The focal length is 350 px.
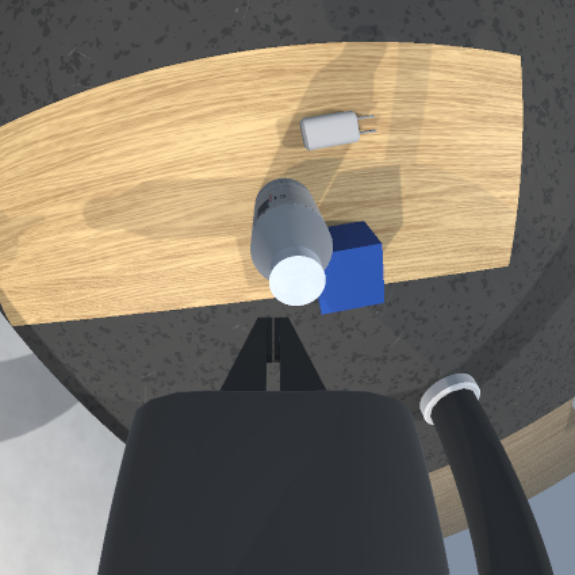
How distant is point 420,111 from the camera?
26.6 cm

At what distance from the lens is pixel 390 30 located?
23.0cm

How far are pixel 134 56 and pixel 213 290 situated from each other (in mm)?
236

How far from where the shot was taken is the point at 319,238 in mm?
203

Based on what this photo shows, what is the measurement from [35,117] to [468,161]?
0.420 meters

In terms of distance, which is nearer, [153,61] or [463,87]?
[153,61]

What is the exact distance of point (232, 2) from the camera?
8.39 inches

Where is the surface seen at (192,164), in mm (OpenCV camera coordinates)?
(-82, -107, 280)

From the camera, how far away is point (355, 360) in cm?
40.2

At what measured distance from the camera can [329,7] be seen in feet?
0.721

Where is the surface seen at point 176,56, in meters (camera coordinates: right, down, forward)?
(-0.091, -0.192, 0.233)

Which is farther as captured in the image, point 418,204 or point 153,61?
point 418,204

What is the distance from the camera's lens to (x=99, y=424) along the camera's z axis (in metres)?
0.579

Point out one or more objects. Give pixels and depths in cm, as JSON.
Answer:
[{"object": "bottle", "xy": [290, 240], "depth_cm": 19.3}, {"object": "charger", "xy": [332, 130], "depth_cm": 25.5}, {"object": "block", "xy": [353, 269], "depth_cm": 27.7}]

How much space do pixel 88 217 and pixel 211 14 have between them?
219 millimetres

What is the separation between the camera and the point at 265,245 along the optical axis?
201 mm

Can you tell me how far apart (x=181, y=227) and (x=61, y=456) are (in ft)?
1.549
